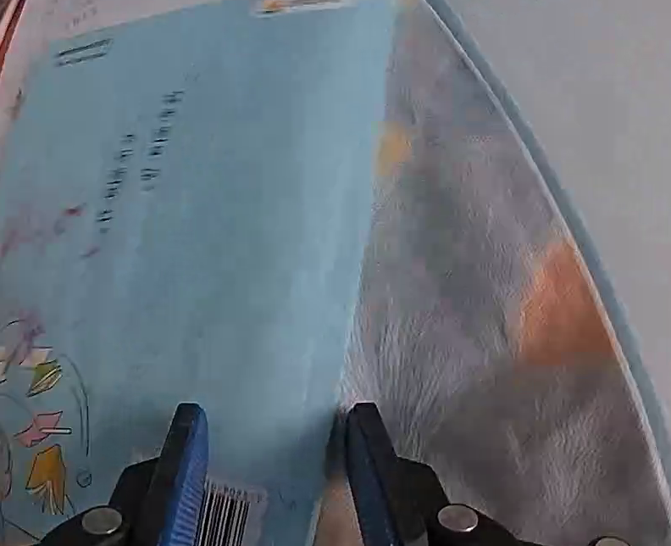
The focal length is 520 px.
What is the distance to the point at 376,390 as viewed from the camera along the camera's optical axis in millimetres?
134

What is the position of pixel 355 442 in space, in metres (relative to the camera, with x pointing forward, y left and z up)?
(0.116, -0.005, -0.039)

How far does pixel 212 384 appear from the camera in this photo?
0.144 meters

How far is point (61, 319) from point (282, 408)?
0.093 meters

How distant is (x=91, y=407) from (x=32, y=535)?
0.181 ft

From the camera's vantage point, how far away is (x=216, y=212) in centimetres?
16.4

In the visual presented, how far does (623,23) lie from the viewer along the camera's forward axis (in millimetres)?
154

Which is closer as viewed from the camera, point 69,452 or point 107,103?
point 69,452

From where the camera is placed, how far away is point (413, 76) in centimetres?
16.8

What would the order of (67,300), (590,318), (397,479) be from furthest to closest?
(67,300)
(590,318)
(397,479)

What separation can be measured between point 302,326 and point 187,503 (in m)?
0.061

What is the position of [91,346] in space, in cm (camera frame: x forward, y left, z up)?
(16.2, 8.2, -2.5)

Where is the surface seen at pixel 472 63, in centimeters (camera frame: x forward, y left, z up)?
(16.5, -4.8, 7.1)

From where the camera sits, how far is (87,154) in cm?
19.2

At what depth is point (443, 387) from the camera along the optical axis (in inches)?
5.12

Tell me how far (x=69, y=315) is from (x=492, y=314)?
0.141 metres

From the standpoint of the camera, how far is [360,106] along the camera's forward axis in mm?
166

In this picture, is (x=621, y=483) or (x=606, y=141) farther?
(x=606, y=141)

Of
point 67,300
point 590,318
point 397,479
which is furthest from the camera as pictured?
point 67,300

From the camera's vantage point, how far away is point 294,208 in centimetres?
15.7

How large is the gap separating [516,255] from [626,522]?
7.6cm

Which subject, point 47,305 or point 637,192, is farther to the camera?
point 47,305

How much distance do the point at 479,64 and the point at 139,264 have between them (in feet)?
0.437
